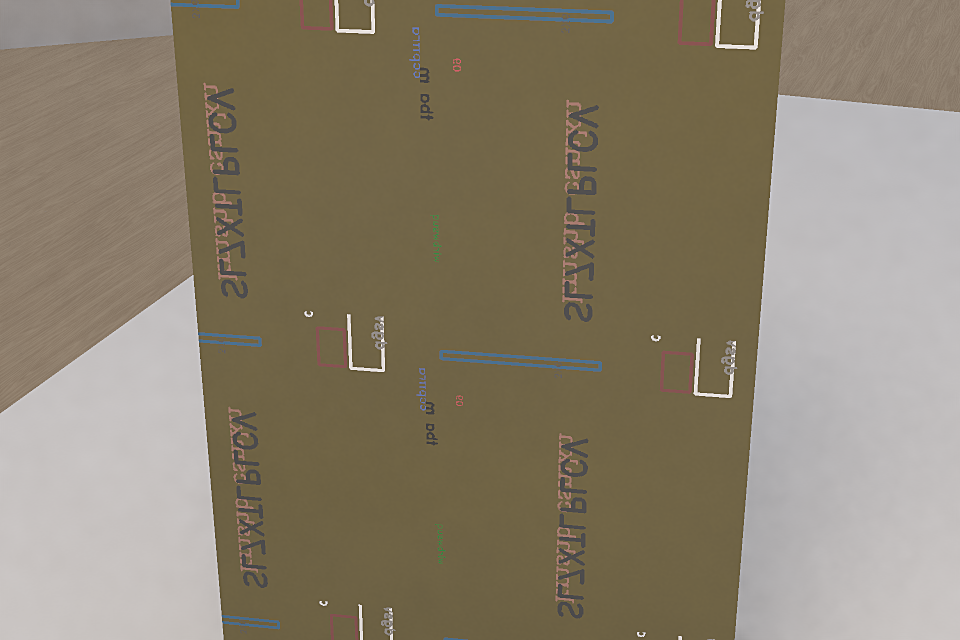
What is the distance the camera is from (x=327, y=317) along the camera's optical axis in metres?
0.27

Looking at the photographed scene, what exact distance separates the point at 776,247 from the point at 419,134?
0.34 metres

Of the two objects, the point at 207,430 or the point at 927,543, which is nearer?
the point at 207,430

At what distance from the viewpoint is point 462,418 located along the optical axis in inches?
10.67

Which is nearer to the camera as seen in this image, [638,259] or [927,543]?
[638,259]

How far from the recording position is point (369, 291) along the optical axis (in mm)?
264

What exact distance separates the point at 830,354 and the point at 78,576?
23.8cm

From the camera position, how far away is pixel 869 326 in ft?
1.65

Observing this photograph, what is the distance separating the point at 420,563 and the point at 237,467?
0.123ft

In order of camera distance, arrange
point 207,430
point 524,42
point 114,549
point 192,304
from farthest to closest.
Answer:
1. point 192,304
2. point 114,549
3. point 207,430
4. point 524,42

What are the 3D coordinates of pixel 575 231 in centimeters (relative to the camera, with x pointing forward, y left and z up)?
(25.3, -1.5, 1.4)

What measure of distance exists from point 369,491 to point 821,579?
5.52 inches

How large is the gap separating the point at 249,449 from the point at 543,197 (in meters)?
0.07

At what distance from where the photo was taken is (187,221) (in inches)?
89.70

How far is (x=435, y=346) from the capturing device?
0.873 ft

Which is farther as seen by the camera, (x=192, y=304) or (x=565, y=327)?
(x=192, y=304)

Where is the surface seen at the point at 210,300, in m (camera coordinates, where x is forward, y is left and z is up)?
(0.270, 0.046, 0.003)

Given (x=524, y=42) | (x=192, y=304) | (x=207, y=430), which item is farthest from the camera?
(x=192, y=304)

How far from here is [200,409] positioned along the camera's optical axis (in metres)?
0.45

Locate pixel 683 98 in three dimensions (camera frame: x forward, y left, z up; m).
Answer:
(0.241, -0.031, 0.034)

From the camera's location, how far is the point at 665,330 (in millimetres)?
258

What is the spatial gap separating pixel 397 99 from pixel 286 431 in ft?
0.21

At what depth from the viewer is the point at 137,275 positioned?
209.4cm
